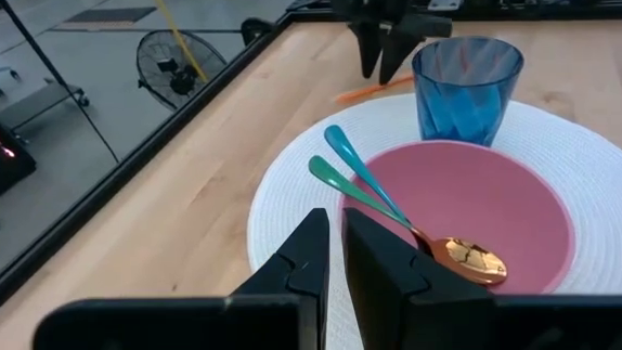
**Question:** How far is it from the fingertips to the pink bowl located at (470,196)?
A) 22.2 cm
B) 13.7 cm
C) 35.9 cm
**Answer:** A

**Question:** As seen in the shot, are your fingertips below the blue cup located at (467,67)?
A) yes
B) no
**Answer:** A

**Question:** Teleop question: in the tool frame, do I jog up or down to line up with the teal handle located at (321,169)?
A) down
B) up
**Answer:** A

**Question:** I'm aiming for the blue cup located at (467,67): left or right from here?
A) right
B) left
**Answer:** A

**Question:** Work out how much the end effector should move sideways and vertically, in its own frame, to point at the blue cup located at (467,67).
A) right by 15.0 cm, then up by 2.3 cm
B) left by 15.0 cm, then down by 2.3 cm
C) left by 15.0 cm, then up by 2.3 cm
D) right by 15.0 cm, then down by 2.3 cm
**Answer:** A

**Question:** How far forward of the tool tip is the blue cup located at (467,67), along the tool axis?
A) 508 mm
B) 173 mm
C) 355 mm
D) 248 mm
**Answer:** D

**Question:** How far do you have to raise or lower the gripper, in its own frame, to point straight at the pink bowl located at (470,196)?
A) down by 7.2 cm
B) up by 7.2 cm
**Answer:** A

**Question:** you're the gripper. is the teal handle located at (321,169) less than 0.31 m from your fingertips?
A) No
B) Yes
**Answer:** B

